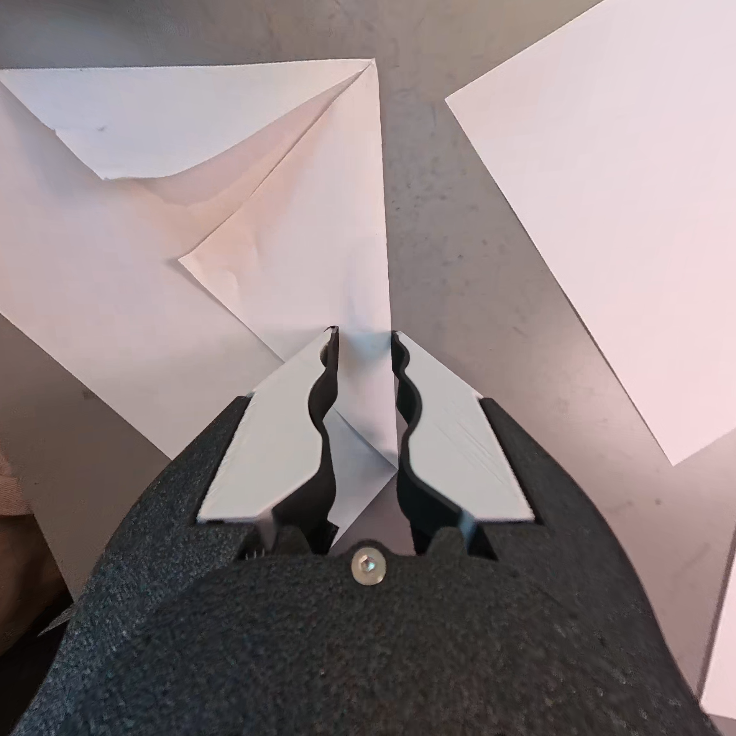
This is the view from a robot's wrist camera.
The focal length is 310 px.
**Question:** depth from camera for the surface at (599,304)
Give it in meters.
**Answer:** 0.155

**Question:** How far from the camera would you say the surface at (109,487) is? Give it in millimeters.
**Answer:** 153

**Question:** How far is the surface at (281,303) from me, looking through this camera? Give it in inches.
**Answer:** 6.1

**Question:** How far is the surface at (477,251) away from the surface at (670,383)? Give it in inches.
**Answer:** 4.6

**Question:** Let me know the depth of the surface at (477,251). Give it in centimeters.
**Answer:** 15.6

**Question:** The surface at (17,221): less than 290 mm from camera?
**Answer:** yes

